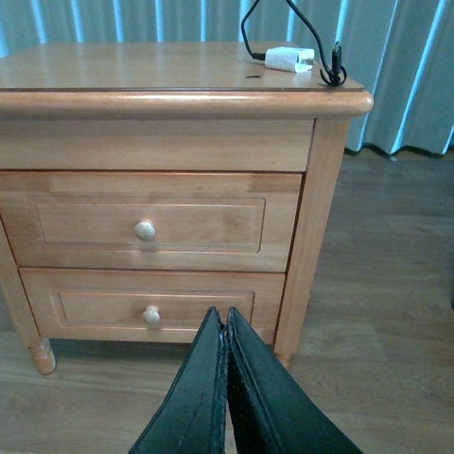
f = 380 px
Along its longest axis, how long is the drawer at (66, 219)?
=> 37 centimetres.
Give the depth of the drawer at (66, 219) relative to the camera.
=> 48 centimetres.
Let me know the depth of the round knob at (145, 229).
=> 47 centimetres.
